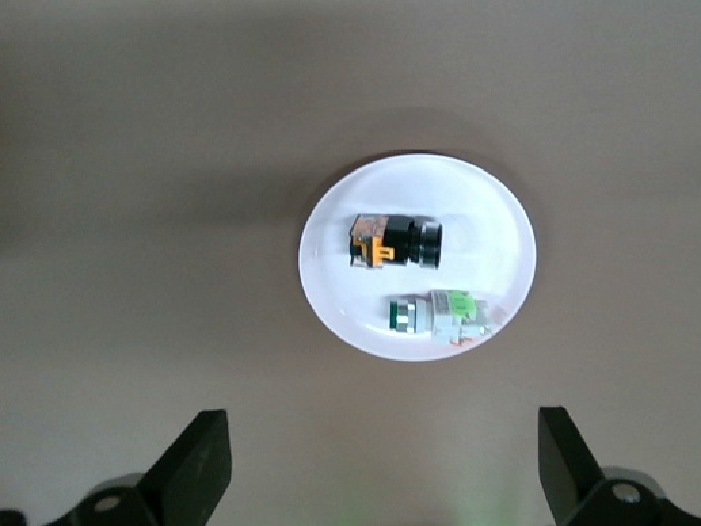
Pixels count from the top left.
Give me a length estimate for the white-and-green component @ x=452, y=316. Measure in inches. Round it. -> 3 inches
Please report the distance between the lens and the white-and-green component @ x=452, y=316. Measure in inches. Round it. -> 16 inches
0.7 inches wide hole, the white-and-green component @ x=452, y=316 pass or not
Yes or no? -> no
